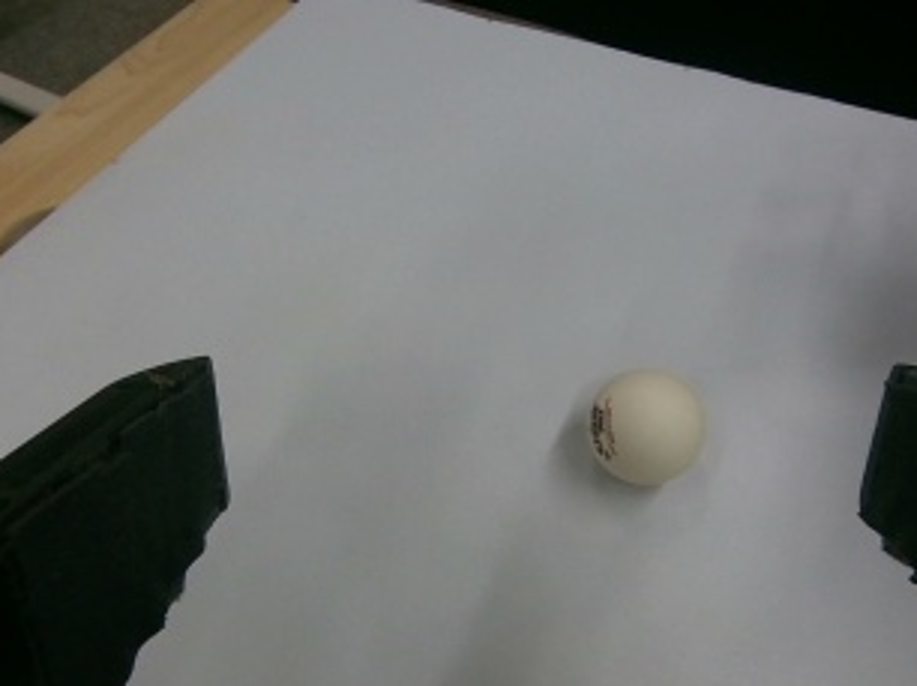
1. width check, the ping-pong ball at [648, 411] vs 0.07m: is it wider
No
